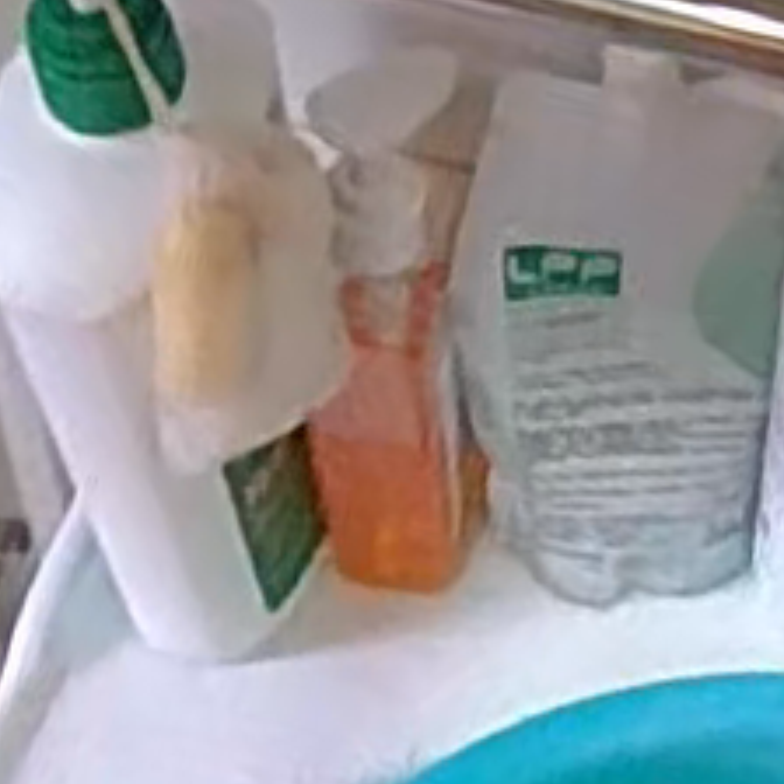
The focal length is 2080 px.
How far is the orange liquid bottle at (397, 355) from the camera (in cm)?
61.3
